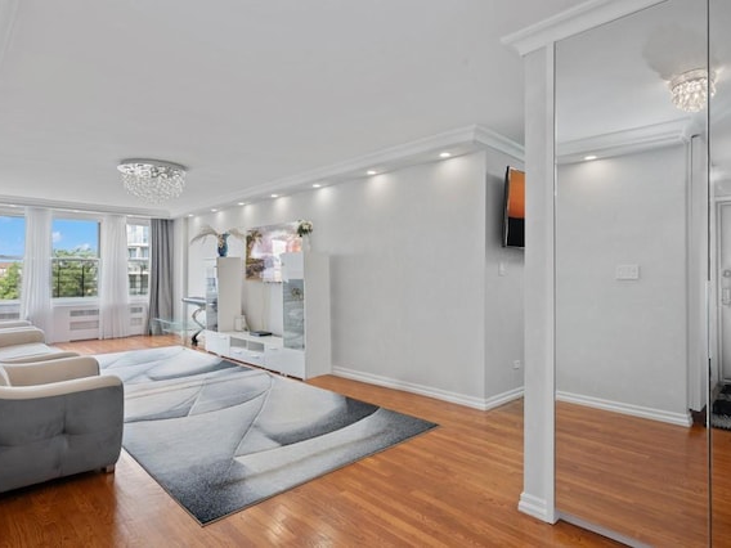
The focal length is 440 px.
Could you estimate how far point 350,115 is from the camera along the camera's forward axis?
3.50 meters

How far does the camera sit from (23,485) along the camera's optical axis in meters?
2.40

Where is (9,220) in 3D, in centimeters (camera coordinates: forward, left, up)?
(735, 612, 92)

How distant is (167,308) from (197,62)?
7272 mm

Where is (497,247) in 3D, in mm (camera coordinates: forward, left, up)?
(4224, -1256, 252)

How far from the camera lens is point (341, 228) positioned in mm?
5420

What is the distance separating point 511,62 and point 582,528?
2572 mm

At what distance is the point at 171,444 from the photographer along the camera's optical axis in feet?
10.4

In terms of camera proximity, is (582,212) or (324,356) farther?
(324,356)

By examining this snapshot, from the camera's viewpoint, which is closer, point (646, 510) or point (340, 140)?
point (646, 510)

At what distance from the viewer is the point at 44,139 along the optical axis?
397 centimetres

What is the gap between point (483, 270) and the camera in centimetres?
408

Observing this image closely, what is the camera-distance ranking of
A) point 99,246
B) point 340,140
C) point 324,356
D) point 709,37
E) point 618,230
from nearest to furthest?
point 709,37 < point 618,230 < point 340,140 < point 324,356 < point 99,246

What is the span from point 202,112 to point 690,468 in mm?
3708

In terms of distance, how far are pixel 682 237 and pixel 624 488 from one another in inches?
47.6

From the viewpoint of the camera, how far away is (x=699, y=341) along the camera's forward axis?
6.28 feet

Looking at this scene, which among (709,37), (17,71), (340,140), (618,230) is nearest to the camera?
(709,37)

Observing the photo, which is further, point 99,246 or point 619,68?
point 99,246

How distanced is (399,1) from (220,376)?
14.6 feet

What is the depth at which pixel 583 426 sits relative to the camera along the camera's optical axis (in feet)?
7.38

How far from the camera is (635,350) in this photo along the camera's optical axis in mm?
2186

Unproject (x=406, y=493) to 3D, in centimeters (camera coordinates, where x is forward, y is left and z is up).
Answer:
(253, -23, -127)

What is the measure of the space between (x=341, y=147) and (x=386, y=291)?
5.34 ft
